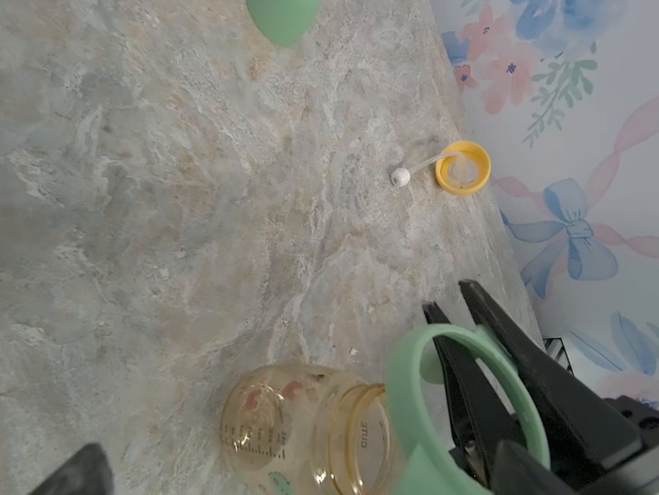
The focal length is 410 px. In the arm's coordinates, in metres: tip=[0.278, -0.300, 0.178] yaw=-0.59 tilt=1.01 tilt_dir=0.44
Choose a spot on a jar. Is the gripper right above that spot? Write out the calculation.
Jar: pixel (309, 445)
Spot straight below the gripper: (106, 418)
Gap right in the image ≈ 0.068 m
Gap up in the image ≈ -0.010 m
Image right, in the arm's axes = (cos(yaw), sin(yaw)) = (cos(-0.59), sin(-0.59)) = (0.831, -0.556)
Image up, in the arm's axes = (-sin(yaw), cos(yaw)) = (0.556, 0.831)
Move = gap right × image right + gap up × image up = 0.068 × (0.831, -0.556) + (-0.010) × (0.556, 0.831) = (0.051, -0.046) m
New position = tip + move = (0.278, -0.300) + (0.051, -0.046) = (0.329, -0.346) m
Distance to move = √(0.051² + (-0.046)²) = 0.069 m
Lined up (within 0.02 m)? 0.069 ≥ 0.02, so no
